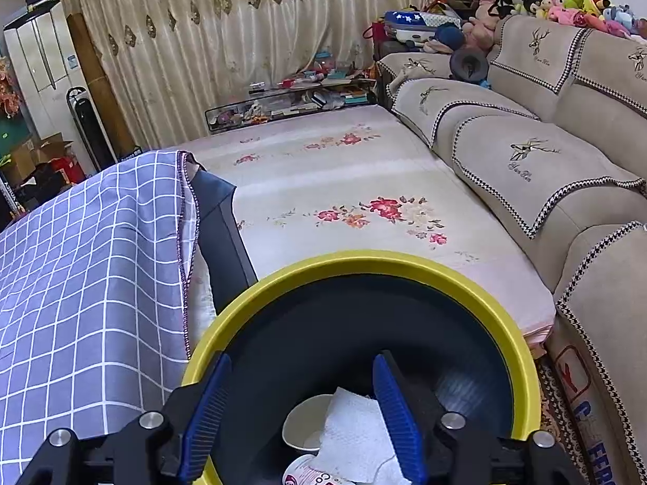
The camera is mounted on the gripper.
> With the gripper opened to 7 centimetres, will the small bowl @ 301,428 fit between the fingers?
Yes.
